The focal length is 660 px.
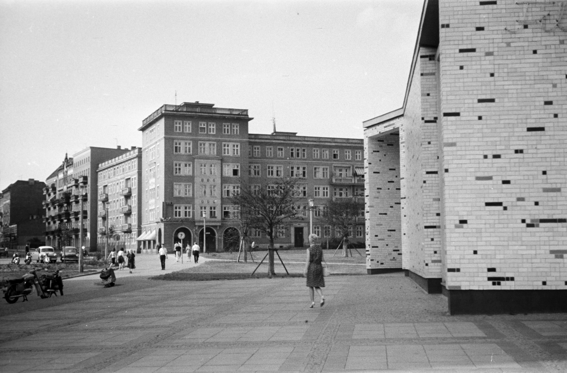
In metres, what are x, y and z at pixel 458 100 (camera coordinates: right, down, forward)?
(3.67, -1.81, 13.75)

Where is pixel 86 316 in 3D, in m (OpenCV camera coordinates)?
(-4.94, 3.27, 16.47)

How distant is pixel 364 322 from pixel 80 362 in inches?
217

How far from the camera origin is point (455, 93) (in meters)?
13.8

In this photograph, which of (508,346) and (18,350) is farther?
(18,350)

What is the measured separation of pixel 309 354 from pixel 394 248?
20.8m

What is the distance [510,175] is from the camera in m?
13.4

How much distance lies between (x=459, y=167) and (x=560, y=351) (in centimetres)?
524

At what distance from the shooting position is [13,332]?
45.6 ft

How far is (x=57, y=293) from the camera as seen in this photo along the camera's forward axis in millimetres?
25781

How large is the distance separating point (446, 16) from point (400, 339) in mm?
7081

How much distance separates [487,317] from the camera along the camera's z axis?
12773 mm

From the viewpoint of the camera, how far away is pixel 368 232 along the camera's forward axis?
29.6m

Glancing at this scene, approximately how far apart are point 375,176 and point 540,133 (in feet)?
54.2

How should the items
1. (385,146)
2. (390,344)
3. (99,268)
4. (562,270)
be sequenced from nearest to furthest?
(390,344), (562,270), (385,146), (99,268)

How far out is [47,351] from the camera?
437 inches

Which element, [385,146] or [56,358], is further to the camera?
[385,146]

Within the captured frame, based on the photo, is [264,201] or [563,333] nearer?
[563,333]

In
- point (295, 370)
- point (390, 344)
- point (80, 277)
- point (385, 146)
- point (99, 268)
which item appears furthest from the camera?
point (99, 268)

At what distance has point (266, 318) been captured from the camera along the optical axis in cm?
1414

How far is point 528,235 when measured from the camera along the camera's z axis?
1316 centimetres

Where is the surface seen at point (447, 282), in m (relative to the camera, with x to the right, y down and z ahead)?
(3.33, 1.96, 13.34)

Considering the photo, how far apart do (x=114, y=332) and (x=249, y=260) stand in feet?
142
